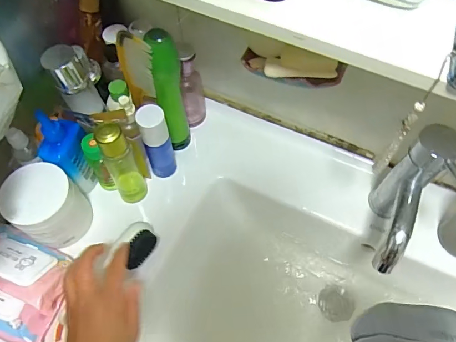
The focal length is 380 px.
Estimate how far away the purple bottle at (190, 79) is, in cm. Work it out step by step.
Edge pixels: (183, 42), (197, 126)
Real size ~ 13.6 cm
Size in pixels = sqrt((197 - 183)**2 + (126 - 42)**2) = 85 px
Depth = focal length * real size / size in pixels = 380 * 13.6 / 85 = 60.8 cm
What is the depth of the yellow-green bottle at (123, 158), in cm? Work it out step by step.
Edge pixels: (102, 123), (139, 201)
Real size ~ 12.1 cm
Size in pixels = sqrt((139 - 102)**2 + (201 - 123)**2) = 86 px
Depth = focal length * real size / size in pixels = 380 * 12.1 / 86 = 53.5 cm
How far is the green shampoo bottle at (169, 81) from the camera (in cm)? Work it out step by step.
Edge pixels: (156, 27), (182, 149)
Real size ~ 18.2 cm
Size in pixels = sqrt((182 - 156)**2 + (149 - 27)**2) = 125 px
Depth = focal length * real size / size in pixels = 380 * 18.2 / 125 = 55.3 cm
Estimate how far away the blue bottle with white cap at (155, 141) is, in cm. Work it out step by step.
Edge pixels: (145, 104), (168, 176)
Real size ~ 11.2 cm
Size in pixels = sqrt((168 - 145)**2 + (176 - 104)**2) = 76 px
Depth = focal length * real size / size in pixels = 380 * 11.2 / 76 = 56.0 cm
